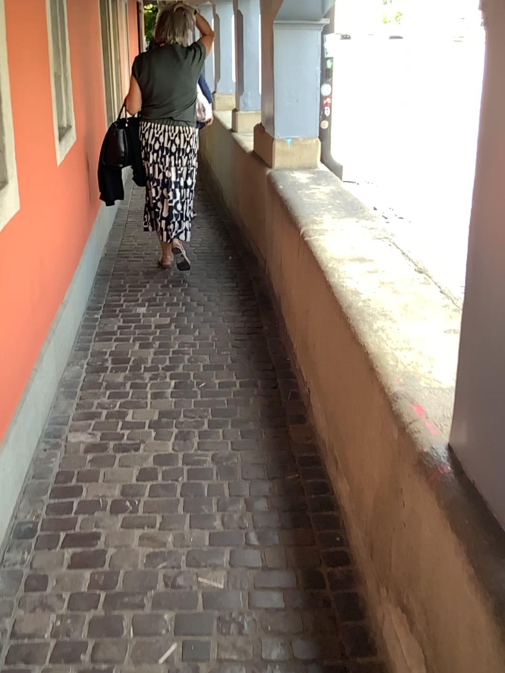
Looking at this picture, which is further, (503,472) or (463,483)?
(463,483)

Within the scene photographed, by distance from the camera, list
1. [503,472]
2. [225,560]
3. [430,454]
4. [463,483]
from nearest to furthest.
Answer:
[503,472] → [463,483] → [430,454] → [225,560]

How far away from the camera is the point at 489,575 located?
4.28ft

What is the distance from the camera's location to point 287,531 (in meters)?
2.47

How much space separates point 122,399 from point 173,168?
2.06 m

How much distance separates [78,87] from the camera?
4.62 meters

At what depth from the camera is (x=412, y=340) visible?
220cm

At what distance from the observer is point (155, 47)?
4.73m

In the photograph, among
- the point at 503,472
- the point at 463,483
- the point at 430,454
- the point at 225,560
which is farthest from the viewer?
the point at 225,560

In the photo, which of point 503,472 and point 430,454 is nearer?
point 503,472

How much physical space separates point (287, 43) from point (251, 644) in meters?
3.84

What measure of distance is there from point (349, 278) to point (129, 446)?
1.04 m

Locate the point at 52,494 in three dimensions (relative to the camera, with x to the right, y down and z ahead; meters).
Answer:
(-0.68, 0.54, 2.64)

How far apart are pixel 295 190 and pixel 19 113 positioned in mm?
1846

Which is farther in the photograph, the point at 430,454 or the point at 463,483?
the point at 430,454

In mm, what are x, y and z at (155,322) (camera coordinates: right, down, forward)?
(-526, -77, 4224)

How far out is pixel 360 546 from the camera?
2.30 metres

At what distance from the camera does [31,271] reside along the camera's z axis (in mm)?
2999

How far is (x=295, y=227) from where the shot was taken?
3833mm

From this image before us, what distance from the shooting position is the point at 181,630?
2.05 metres

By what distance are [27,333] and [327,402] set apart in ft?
3.85

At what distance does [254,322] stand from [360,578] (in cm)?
216

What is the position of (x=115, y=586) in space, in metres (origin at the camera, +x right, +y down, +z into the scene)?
(-0.39, 0.70, 2.20)
